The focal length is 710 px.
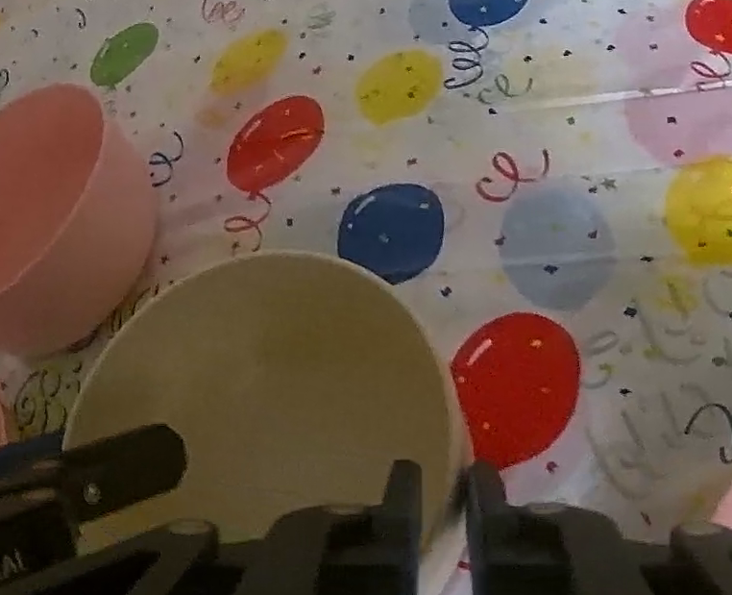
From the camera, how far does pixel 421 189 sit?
26.4 cm

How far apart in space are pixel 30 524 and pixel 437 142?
0.20 metres

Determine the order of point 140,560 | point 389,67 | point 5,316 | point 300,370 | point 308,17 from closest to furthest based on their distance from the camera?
point 140,560 → point 300,370 → point 5,316 → point 389,67 → point 308,17

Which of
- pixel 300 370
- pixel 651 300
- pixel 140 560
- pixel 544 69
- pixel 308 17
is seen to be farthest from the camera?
pixel 308 17

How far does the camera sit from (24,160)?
11.41 inches

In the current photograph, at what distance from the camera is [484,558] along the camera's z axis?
92 millimetres

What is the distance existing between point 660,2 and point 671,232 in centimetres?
12.3

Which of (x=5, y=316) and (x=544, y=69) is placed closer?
(x=5, y=316)

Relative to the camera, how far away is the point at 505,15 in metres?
0.30

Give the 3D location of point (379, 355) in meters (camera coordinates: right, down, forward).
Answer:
(0.003, 0.014, 0.173)

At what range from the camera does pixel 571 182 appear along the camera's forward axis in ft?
0.81

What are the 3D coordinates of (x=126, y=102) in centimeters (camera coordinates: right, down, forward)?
(-12.6, -10.1, 35.0)

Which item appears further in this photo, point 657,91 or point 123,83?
point 123,83

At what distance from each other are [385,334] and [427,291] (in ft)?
0.24

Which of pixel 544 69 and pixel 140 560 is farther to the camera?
pixel 544 69

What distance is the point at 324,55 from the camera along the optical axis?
1.043ft

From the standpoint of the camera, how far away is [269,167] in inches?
11.49

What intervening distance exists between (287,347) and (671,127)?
16.4 centimetres

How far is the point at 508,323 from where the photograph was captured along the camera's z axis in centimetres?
22.8

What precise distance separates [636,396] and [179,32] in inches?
11.90

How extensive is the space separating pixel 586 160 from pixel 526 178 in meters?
0.02

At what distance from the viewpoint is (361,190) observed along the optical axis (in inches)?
10.70

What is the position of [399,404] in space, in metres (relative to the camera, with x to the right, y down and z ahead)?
(0.008, 0.025, 0.170)
